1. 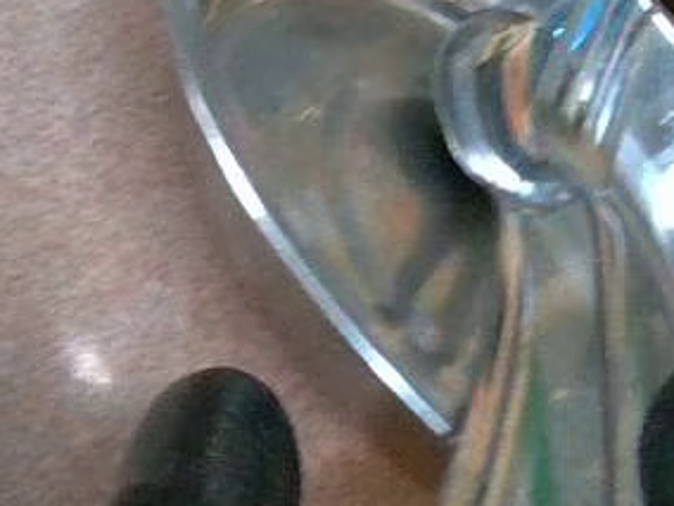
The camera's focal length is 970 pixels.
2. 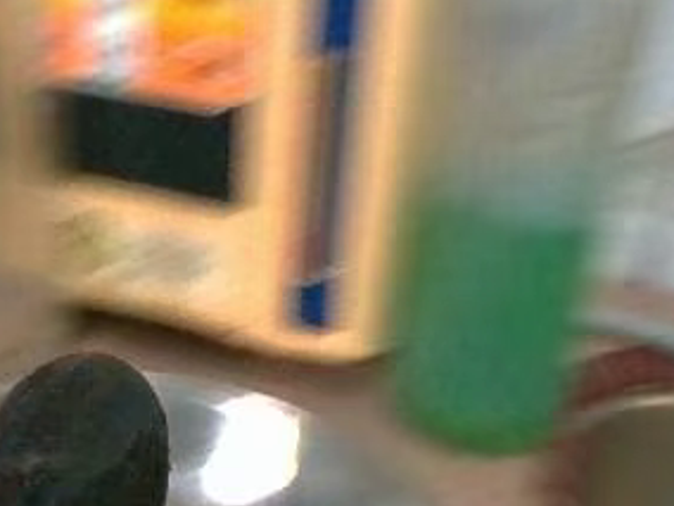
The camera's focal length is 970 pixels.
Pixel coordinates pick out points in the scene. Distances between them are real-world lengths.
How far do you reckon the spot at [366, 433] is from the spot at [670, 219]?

8.6 in

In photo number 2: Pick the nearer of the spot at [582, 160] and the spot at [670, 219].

the spot at [582, 160]

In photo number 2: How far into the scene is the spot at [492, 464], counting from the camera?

12.0 in

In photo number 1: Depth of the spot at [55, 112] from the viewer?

5.5 in

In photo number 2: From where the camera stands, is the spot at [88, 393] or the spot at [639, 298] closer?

the spot at [88, 393]

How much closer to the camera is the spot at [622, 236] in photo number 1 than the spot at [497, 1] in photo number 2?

1.9 in

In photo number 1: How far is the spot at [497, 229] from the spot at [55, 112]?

3.6 in

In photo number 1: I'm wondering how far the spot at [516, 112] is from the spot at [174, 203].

3.4 in

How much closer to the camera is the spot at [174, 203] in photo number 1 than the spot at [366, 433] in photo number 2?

6.6 in

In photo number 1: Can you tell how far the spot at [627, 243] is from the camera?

8.3 in

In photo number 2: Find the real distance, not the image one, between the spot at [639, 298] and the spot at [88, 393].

15.5 in

